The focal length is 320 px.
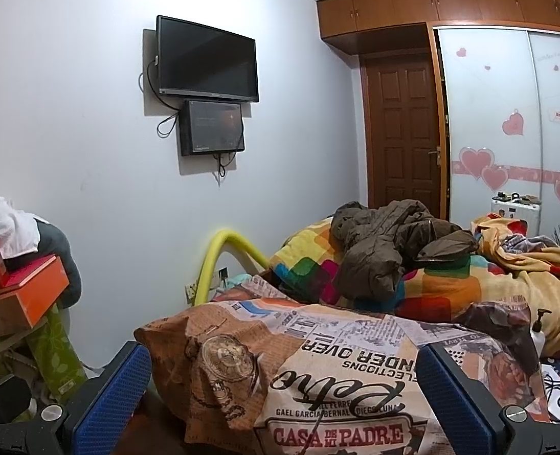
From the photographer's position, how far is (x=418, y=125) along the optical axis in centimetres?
282.3

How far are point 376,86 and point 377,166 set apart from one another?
867 mm

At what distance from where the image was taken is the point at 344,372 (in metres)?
0.59

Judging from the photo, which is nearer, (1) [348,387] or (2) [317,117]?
(1) [348,387]

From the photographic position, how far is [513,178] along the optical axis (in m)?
1.88

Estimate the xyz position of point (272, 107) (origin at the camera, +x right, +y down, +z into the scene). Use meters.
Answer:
(-0.049, -0.832, 2.075)

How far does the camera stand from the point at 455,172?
215.6 cm

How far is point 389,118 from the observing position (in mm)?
2988

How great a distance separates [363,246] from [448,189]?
1.77 m

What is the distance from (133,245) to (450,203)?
7.281ft

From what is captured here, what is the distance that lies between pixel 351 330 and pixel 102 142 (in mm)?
1212

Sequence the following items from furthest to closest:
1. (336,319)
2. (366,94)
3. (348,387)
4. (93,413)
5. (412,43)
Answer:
(366,94) → (412,43) → (336,319) → (348,387) → (93,413)

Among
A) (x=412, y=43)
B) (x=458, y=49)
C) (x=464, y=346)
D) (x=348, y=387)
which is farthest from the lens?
(x=412, y=43)

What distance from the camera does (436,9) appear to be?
1874 millimetres

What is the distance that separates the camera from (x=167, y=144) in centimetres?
145.1

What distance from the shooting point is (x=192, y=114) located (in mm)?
1452

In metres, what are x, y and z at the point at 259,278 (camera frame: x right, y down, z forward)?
(-0.078, 0.187, 1.152)

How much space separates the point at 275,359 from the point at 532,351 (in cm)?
62.7

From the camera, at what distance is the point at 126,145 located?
1272mm

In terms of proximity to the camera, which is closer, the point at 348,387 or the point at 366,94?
the point at 348,387

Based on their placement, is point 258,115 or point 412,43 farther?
point 412,43

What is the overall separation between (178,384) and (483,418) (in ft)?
2.59

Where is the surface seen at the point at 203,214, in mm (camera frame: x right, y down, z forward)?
(-413, -71, 1669)
